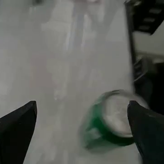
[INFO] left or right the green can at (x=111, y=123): right
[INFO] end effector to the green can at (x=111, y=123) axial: 3.4 cm
